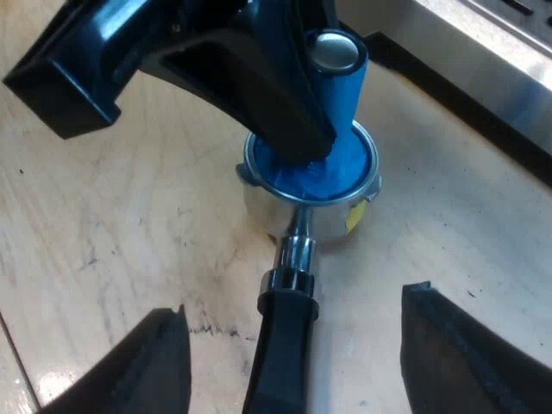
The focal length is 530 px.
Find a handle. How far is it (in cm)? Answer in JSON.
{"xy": [277, 392], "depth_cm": 18.7}
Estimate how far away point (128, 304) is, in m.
0.240
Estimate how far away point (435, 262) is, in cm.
24.3
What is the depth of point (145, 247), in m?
0.256
